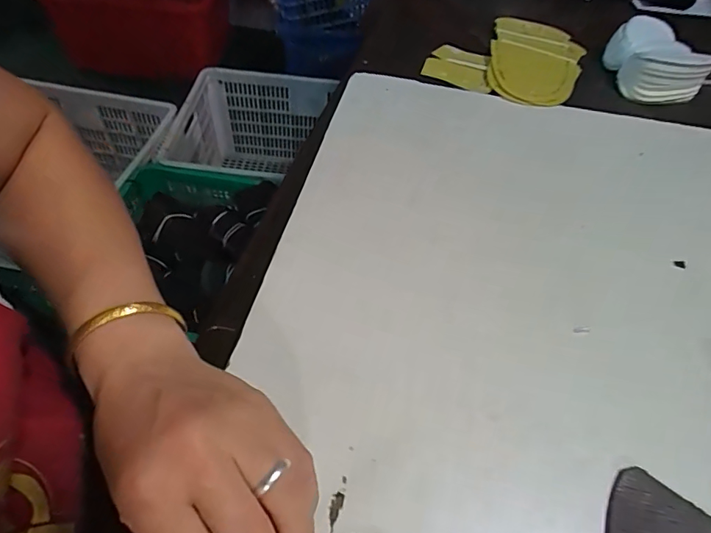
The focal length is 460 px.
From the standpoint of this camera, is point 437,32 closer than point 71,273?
No

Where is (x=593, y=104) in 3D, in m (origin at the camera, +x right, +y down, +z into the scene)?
(0.258, -0.176, 0.504)

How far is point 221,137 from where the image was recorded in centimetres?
147.7

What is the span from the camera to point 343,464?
10.15 inches

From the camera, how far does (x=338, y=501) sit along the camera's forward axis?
24.6 cm

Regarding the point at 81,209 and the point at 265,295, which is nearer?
the point at 81,209

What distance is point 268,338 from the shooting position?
0.998 feet

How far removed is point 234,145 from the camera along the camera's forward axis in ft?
5.02

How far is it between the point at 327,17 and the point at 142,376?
158.8 cm

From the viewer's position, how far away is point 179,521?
0.575 feet

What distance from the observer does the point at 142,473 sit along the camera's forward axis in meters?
0.18

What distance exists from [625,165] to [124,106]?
4.029ft

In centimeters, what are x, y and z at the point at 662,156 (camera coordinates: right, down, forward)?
(30.4, -10.9, 46.0)

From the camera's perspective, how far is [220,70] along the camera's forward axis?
132.3 cm

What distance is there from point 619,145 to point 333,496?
426 millimetres

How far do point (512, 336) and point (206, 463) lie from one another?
0.29m

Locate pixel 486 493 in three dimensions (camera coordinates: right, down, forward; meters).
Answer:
(0.072, 0.125, 0.254)

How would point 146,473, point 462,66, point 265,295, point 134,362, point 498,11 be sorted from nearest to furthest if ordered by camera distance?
1. point 146,473
2. point 134,362
3. point 265,295
4. point 462,66
5. point 498,11

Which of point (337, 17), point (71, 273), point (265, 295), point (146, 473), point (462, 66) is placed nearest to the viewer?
point (146, 473)

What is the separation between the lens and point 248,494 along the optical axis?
0.19m

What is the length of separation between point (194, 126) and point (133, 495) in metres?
1.25

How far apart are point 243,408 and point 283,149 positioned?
55.91 inches

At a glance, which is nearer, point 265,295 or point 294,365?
point 294,365
